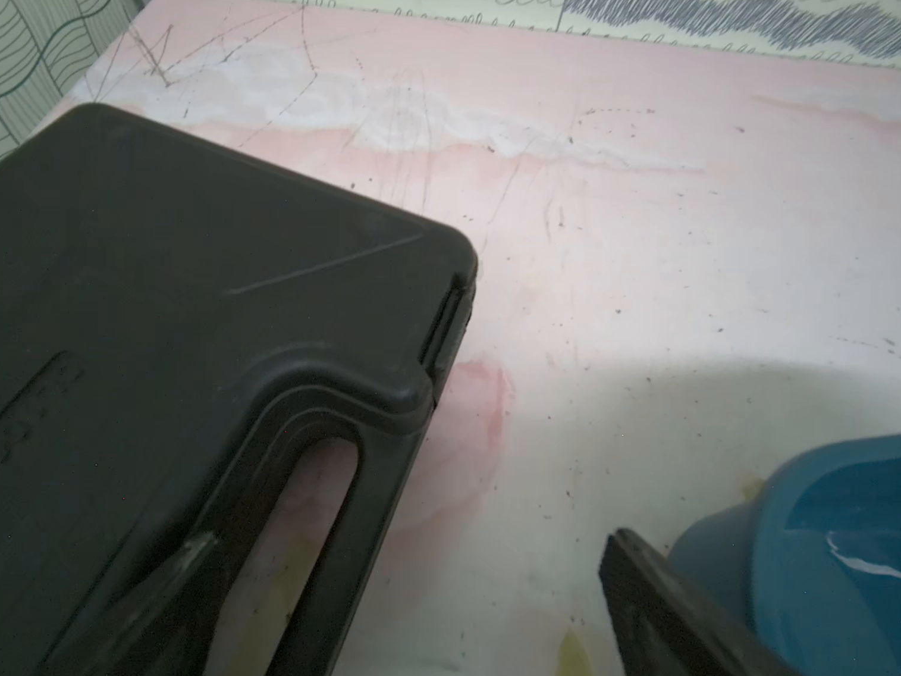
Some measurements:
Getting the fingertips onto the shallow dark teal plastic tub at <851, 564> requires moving 16 centimeters to the right, 5 centimeters down and 3 centimeters forward.
